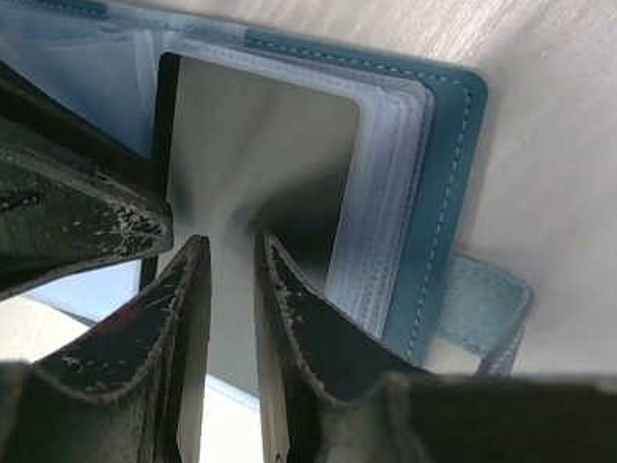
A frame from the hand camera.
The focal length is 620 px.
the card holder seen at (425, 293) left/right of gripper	right
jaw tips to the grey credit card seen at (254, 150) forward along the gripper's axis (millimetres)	17
